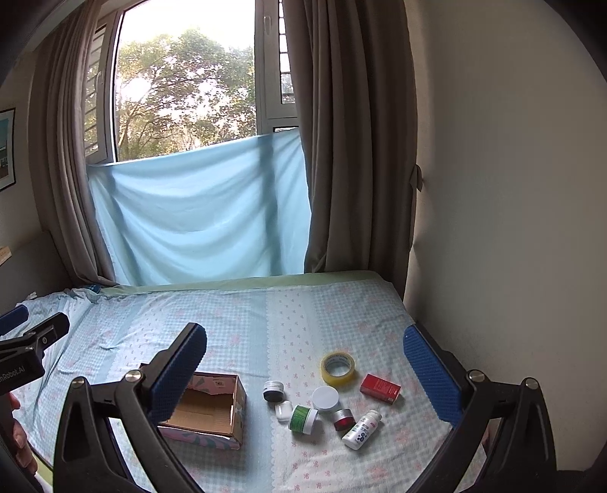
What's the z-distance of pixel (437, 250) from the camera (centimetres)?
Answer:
80.0 centimetres
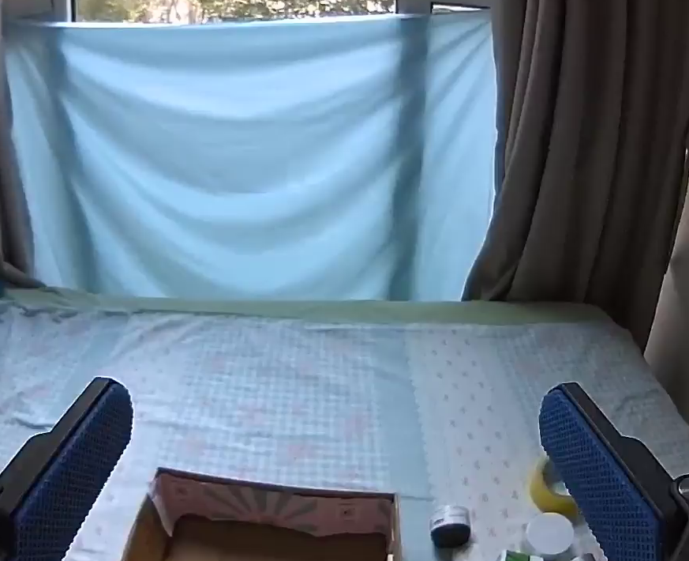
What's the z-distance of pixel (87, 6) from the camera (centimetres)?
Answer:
98.0 centimetres
